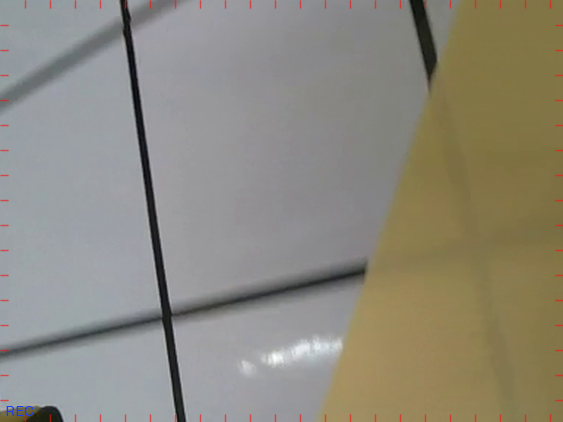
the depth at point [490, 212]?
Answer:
127 mm
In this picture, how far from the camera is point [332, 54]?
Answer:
154 mm
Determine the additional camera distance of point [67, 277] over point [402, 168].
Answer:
73 mm
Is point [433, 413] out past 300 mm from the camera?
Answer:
no
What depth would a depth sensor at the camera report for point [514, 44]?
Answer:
126 mm
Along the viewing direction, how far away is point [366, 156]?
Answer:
146 mm
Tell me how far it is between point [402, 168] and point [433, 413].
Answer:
59 mm
